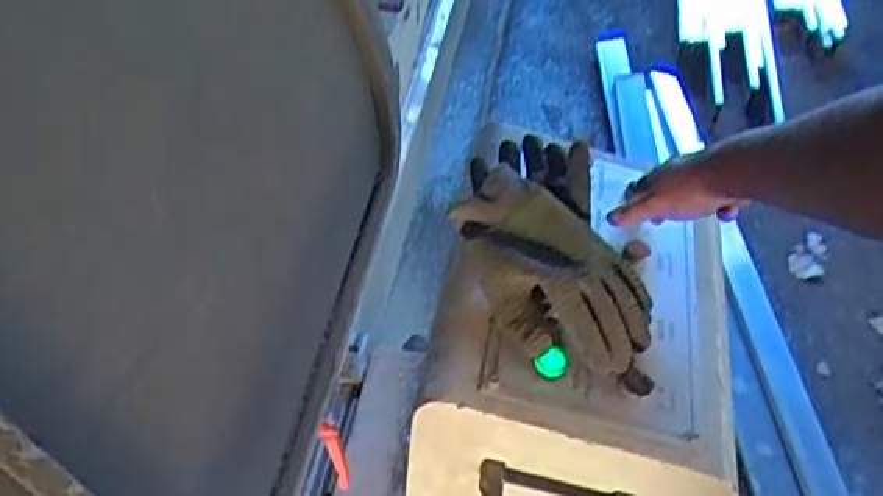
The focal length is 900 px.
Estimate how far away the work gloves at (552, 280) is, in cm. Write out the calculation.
Edges: (528, 133), (640, 395)
Actual size ≈ 28.5 cm
Size in the image = √((640 − 528)² + (395 − 133)²) = 285 px
Distance = focal length × actual size / size in the image = 900 × 28.5 / 285 = 90.0 cm
